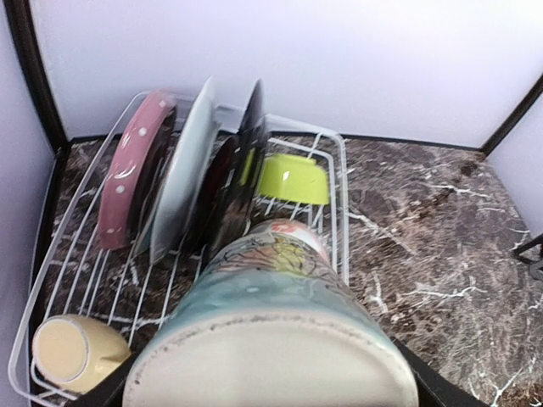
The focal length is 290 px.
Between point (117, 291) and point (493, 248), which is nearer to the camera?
point (117, 291)

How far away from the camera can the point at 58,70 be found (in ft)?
1.158

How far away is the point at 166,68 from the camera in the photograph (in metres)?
0.414

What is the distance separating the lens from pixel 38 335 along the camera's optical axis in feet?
0.565

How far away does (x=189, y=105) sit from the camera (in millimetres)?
484

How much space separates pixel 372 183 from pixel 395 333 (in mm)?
283

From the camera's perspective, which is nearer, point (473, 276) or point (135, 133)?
point (135, 133)

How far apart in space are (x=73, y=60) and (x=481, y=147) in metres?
1.128

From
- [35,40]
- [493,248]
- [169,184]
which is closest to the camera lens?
[169,184]

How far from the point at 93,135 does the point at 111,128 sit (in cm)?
4.0

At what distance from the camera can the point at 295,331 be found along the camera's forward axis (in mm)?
59

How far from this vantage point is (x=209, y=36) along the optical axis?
384 millimetres

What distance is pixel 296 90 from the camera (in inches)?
19.87

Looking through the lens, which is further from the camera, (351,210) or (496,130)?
(496,130)

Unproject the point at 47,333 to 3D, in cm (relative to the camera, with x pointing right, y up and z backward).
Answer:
(-17.8, -10.6, -17.7)

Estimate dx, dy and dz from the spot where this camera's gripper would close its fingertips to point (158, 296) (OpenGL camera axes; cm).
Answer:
(-13.7, -6.2, -24.8)

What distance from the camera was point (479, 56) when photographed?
47.3 cm

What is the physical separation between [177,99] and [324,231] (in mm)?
332

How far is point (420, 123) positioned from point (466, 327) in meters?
0.488

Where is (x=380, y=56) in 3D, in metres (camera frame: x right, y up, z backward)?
(0.215, 0.275, -0.463)

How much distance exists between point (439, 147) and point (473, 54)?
275 mm

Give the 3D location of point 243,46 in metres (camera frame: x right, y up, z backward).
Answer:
(-0.034, 0.248, -0.410)

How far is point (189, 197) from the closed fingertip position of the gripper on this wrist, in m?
0.174

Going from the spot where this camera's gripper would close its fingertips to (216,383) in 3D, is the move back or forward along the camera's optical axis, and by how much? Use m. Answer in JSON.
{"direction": "back", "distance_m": 0.036}

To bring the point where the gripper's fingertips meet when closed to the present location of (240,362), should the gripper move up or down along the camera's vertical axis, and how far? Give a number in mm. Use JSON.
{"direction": "up", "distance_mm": 20}

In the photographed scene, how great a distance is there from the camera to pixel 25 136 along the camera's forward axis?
33.9 centimetres

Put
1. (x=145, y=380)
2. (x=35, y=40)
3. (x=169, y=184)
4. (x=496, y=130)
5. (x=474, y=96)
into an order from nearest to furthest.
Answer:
(x=145, y=380) < (x=169, y=184) < (x=35, y=40) < (x=474, y=96) < (x=496, y=130)
